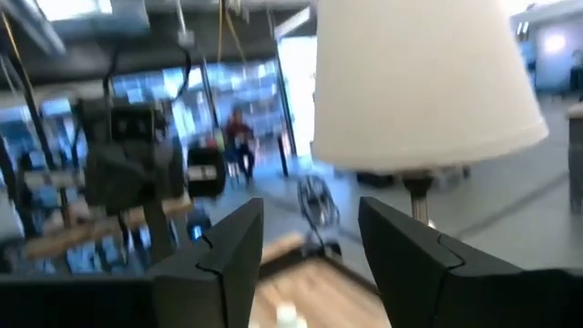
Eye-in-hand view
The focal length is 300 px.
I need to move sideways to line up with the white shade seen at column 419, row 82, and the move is 0.098 metres to the right.
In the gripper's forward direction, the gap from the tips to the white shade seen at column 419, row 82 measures 0.161 metres.
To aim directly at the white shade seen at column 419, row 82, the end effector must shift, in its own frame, up.
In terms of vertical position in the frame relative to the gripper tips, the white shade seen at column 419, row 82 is further up.
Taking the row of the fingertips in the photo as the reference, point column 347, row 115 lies above it.
